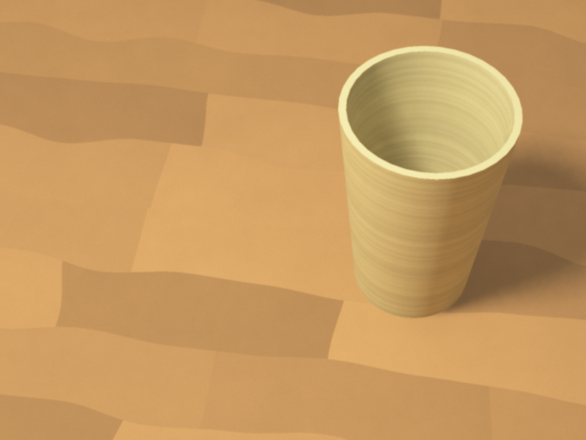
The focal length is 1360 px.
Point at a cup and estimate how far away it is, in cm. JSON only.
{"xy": [427, 133], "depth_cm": 60.1}
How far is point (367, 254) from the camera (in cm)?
59.0
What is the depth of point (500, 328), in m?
0.612
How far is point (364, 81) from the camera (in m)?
0.566
